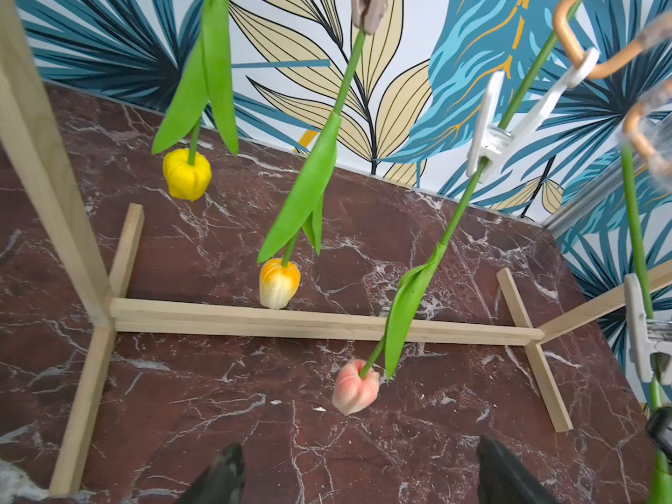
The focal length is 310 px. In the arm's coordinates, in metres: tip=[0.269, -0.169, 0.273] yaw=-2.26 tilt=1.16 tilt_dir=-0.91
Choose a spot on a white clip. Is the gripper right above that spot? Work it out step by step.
White clip: pixel (667, 338)
Going straight down, the gripper lands at: (235, 501)
Error right in the image: about 0.155 m
Error up in the image: about 0.054 m
Image right, in the arm's axes = (cos(yaw), sin(yaw)) = (cos(-2.26), sin(-2.26)) = (-0.636, -0.772)
Image up, in the arm's axes = (-sin(yaw), cos(yaw)) = (0.772, -0.636)
Move = error right * image right + error up * image up = 0.155 * (-0.636, -0.772) + 0.054 * (0.772, -0.636) = (-0.057, -0.154) m
Goal = tip + move = (0.269, -0.169) + (-0.057, -0.154) = (0.212, -0.323) m
Length of the move = sqrt((-0.057)^2 + (-0.154)^2) = 0.164 m
Lined up (within 0.02 m)? 0.164 >= 0.02, so no
